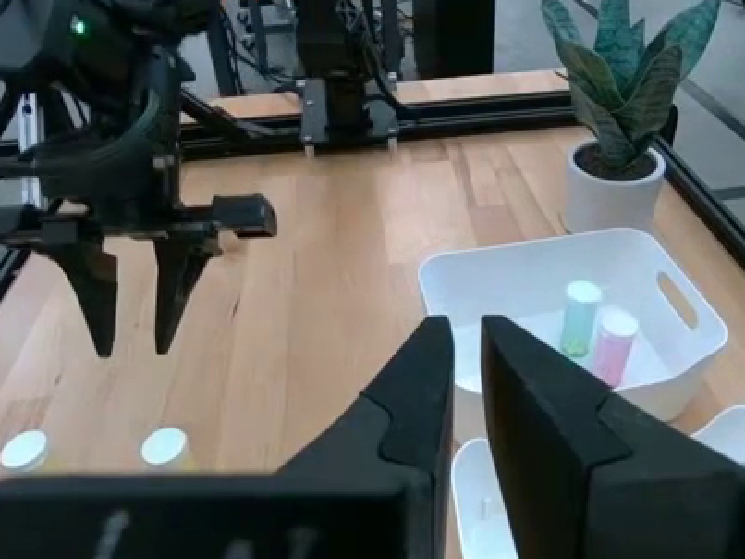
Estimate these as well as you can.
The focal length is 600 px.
Q1. Mirror the photo across its vertical centre line. From the pink bottle seen at (616, 322), which way is the white cap seen at (24, 452) now, left or right?
A1. right

Q2. Swiping on a touchscreen showing this image from the small bottle seen at (165, 447) straight over to the pink bottle seen at (616, 322), would the swipe go left or right?
A2. right

Q3. Wiping the photo from its right edge toward its left edge, which gets reached sooner, the small bottle seen at (165, 447) or the white cap seen at (24, 452)?
A3. the small bottle

Q4. Scrolling through this picture from its lower end, which of the small bottle seen at (165, 447) or the pink bottle seen at (616, 322) do you come across first?
A4. the small bottle

